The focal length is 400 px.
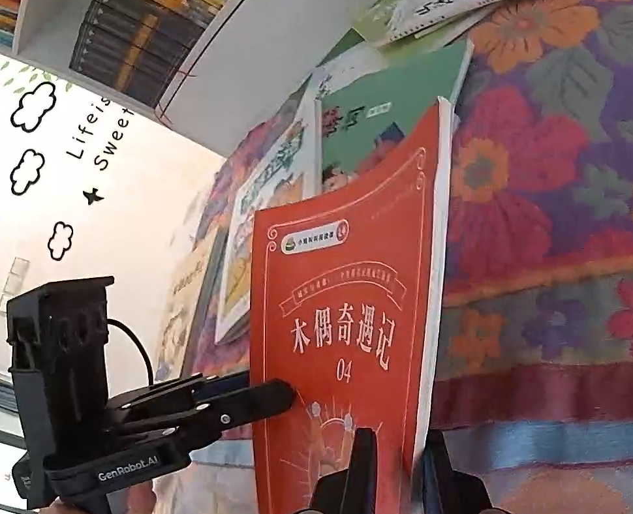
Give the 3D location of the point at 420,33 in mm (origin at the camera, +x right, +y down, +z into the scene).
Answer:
(82, -208, 319)

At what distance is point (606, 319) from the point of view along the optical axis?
0.120 m

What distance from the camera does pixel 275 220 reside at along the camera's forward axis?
0.733 feet

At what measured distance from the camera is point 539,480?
0.114 meters

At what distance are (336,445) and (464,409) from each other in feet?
0.189

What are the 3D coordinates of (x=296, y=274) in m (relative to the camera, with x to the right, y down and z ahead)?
(-0.010, 0.009, 0.201)

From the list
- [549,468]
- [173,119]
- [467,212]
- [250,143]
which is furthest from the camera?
[173,119]

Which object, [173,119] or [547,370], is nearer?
[547,370]

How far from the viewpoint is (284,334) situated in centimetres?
20.4

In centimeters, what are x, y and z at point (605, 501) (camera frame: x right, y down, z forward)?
(9.7, 8.1, 9.2)

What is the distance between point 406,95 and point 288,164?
14.1 cm

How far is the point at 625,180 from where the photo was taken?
0.135 m

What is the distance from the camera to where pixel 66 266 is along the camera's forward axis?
1.544 m

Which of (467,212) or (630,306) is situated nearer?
(630,306)

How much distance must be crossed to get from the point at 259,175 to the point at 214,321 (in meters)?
0.169

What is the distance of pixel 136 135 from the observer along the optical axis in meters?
1.911

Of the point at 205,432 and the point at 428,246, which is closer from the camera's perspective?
the point at 428,246

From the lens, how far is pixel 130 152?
187.4 cm

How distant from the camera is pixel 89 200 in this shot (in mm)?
1687

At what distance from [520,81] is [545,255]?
0.425 ft

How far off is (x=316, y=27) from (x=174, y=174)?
1597 millimetres

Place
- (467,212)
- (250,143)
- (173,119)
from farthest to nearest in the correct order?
(173,119) > (250,143) > (467,212)

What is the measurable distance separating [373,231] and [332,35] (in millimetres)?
534
